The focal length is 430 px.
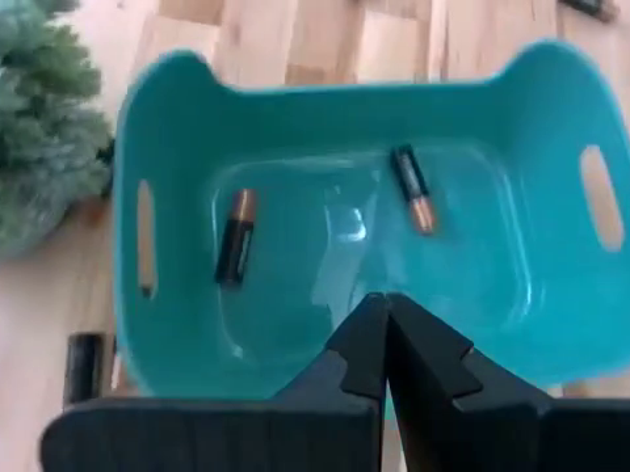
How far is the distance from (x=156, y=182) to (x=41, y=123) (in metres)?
0.044

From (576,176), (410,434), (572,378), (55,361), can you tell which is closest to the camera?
(410,434)

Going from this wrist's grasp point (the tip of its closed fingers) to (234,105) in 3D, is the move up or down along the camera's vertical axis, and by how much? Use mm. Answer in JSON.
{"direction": "up", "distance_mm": 80}

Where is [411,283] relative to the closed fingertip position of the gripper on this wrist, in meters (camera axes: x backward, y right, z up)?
(-0.123, 0.034, -0.006)

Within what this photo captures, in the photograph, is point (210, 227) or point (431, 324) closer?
point (431, 324)

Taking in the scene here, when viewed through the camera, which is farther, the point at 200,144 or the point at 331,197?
the point at 331,197

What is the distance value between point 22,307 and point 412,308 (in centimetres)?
21.5

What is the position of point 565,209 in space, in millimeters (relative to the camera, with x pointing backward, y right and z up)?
(-209, 129, 14)

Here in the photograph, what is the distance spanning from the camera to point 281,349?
220mm

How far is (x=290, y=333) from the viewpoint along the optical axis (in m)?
0.222

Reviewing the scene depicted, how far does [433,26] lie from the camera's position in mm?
279

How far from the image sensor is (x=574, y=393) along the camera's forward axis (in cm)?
22.1

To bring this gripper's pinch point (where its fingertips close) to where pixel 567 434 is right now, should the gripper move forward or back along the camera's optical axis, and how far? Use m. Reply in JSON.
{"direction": "back", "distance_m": 0.074}

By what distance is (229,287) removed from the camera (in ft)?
0.740

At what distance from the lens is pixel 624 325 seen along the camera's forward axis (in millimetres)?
162

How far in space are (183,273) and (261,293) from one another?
4.2 cm

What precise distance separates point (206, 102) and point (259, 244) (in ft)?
0.257

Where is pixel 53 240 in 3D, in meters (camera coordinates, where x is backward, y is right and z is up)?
(-0.234, -0.137, -0.002)

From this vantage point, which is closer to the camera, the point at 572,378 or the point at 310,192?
the point at 572,378

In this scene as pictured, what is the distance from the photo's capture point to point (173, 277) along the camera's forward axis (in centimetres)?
19.6

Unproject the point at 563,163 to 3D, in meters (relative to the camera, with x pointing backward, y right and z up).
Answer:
(-0.205, 0.126, 0.037)

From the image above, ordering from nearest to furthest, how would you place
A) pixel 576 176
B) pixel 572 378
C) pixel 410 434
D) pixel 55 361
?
1. pixel 410 434
2. pixel 572 378
3. pixel 576 176
4. pixel 55 361

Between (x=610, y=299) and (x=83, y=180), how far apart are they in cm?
22.6

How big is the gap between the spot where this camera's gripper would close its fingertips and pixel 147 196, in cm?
11.5

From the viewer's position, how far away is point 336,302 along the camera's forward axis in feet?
0.747

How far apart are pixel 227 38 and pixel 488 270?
212 millimetres

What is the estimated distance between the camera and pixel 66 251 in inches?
9.16
